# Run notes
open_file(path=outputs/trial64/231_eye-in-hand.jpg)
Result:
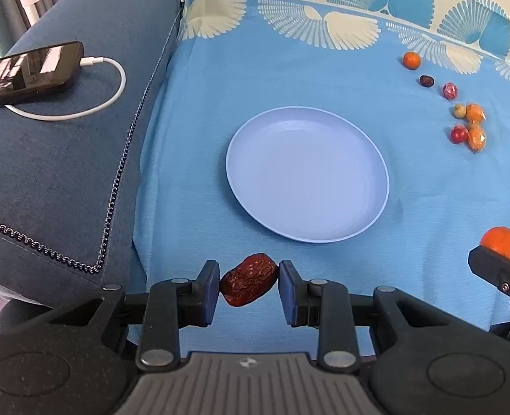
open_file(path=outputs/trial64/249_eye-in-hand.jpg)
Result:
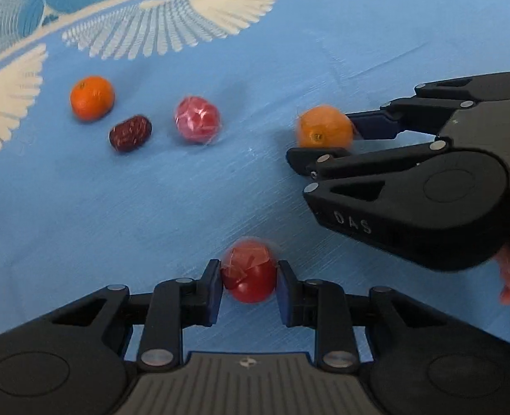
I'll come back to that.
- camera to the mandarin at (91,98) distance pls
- Looks like 0.210 meters.
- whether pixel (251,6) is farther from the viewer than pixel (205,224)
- Yes.
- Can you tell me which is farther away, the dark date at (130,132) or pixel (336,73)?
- Pixel (336,73).
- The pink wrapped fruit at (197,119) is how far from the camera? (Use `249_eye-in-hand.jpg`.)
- It's about 0.196 meters away.
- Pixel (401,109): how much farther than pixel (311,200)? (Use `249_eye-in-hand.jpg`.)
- I'd say 0.030 meters.
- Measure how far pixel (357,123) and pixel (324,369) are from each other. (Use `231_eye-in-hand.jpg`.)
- The distance is about 0.443 meters.
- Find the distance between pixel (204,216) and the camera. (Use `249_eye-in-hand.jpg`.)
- Roughly 0.187 meters from the viewpoint.
